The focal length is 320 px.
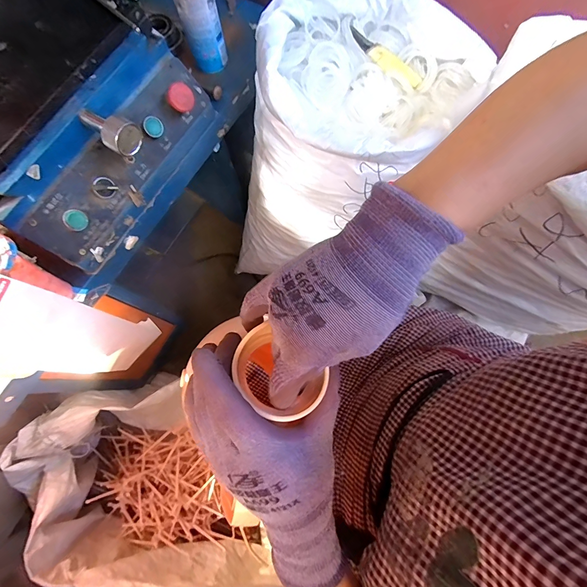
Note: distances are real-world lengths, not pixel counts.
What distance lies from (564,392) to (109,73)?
0.564 meters

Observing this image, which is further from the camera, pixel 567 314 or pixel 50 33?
pixel 567 314

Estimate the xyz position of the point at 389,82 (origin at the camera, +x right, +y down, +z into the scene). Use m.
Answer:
(0.157, -0.347, 0.531)

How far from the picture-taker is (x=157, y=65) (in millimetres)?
453

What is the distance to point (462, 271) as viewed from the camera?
24.45 inches

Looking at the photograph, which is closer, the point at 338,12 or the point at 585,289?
the point at 585,289

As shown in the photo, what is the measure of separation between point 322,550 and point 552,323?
0.609 m

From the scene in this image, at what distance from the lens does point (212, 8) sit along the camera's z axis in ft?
1.573

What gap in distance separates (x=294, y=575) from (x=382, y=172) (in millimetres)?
505

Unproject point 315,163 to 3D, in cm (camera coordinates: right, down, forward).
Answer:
(3.6, -21.0, 52.0)

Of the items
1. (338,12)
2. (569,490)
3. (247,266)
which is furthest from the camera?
(247,266)

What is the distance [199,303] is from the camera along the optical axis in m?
0.994

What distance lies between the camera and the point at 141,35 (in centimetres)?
41.4

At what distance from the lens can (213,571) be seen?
638 mm

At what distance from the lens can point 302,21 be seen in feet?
1.730

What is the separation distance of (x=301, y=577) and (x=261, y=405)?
0.412 ft

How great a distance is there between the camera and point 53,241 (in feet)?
1.394

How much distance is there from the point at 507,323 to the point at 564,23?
20.17 inches

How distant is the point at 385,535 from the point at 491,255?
46.2 centimetres

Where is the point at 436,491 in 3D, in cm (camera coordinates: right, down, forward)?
(9.7, 13.4, 21.9)

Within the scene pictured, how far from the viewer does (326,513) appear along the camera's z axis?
0.766 ft

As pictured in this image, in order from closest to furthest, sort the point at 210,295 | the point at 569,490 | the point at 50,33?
the point at 569,490, the point at 50,33, the point at 210,295

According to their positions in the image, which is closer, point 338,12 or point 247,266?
point 338,12
